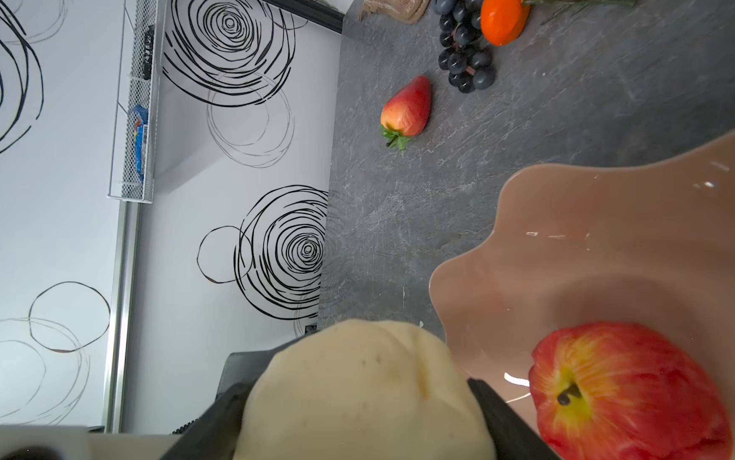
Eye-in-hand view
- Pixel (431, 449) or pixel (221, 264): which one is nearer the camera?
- pixel (431, 449)
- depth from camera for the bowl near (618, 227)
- The camera is 15.3 centimetres from the bowl near (618, 227).
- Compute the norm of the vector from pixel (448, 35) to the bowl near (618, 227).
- I get 24.9 centimetres.
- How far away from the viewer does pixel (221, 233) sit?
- About 63.0 centimetres.
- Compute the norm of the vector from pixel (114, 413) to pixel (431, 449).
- approx 75.4 centimetres
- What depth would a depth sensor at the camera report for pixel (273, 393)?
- Estimated at 6.8 centimetres.
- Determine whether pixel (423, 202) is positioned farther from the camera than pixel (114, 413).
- nope
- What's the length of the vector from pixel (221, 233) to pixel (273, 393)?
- 64.1 centimetres or so.
